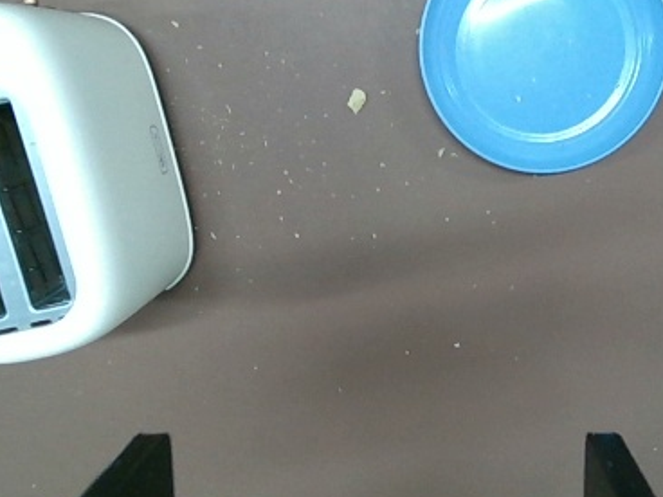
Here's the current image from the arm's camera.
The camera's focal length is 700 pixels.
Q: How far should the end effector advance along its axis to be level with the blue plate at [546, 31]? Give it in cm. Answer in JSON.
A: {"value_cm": 40.6}
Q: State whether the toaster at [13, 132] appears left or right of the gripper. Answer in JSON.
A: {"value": "left"}
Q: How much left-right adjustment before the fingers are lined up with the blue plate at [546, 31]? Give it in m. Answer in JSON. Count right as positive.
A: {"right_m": 0.106}
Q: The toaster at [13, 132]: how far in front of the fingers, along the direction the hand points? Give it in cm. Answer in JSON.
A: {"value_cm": 27.2}
